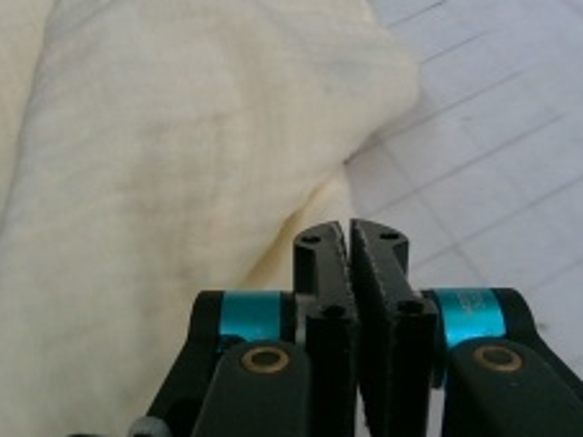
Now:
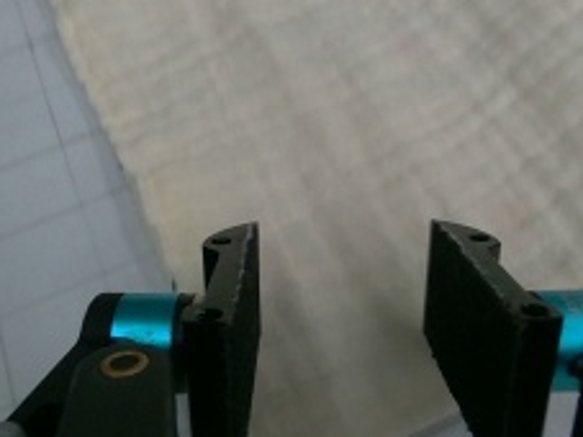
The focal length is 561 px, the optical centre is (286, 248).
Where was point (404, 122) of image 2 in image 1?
hidden
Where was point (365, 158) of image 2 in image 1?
out of view
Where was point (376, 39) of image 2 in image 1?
hidden
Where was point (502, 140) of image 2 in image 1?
hidden
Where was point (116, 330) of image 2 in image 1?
on the gripper
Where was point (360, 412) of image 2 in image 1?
out of view
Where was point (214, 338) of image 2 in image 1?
on the gripper
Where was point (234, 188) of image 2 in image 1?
out of view
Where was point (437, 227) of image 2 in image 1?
on the gripper
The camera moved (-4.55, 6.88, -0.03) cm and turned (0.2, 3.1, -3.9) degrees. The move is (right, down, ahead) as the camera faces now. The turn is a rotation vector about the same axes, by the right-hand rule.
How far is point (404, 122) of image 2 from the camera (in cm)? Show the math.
Same point in image 1: hidden, so can't triangulate
Depth by eye ≈ 13.3 cm
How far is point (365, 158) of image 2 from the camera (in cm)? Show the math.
Same point in image 1: out of view, so can't triangulate
Depth by eye ≈ 12.9 cm
